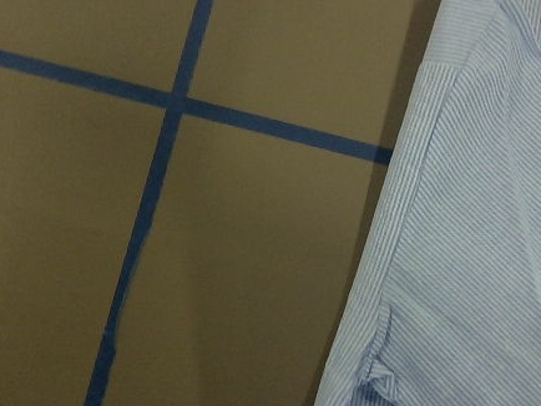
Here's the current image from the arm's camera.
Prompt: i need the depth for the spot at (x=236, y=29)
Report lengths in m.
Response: about 0.349 metres

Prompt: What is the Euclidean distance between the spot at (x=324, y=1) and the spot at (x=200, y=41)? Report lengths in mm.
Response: about 79 millimetres

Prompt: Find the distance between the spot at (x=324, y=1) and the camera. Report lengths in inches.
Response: about 13.8 inches

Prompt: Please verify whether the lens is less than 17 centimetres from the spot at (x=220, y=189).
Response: no

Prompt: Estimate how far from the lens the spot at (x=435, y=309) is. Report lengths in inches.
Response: about 12.8 inches

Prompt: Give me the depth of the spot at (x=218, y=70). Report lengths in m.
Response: about 0.346 metres

